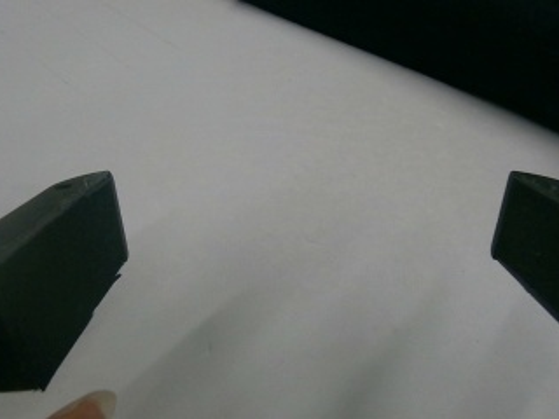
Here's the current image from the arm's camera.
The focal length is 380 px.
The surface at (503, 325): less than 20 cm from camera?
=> Yes.
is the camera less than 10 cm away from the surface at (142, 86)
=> No.
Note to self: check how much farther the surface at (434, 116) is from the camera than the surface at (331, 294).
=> Around 6.9 cm.
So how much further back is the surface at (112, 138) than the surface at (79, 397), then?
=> Around 6.3 cm.
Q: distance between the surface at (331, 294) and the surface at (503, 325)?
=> Around 6.0 cm.
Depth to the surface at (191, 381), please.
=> Around 10.7 cm.
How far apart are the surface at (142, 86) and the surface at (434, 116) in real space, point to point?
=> Around 15.0 cm.
